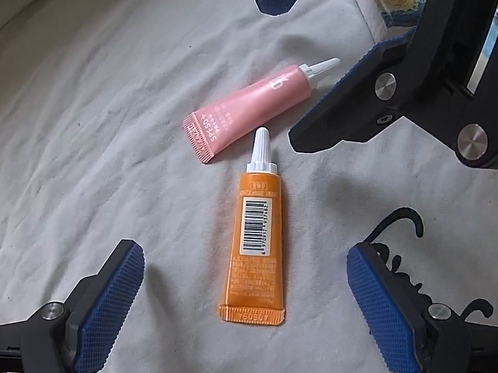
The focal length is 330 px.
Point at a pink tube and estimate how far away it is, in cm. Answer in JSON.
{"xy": [223, 121], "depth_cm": 13.7}
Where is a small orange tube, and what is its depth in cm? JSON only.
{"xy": [252, 298], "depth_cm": 11.2}
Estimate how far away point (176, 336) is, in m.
0.112
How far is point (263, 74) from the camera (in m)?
0.150
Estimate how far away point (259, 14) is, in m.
0.165
